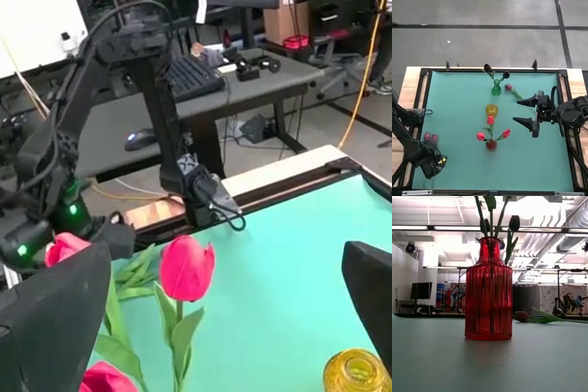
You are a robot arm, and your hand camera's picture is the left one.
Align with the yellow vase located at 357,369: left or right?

right

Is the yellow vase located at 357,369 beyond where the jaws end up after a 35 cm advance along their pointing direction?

no

